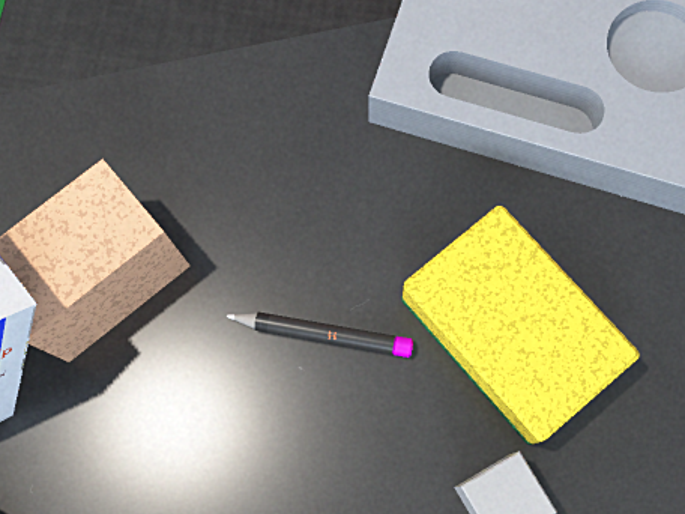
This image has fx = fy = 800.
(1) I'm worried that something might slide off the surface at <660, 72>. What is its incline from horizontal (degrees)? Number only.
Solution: 0
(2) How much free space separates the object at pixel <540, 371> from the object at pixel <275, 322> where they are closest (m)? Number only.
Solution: 0.009
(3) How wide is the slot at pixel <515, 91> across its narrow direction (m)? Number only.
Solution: 0.025
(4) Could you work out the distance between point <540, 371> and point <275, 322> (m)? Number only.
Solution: 0.124
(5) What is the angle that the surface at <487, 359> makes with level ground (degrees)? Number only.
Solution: 1
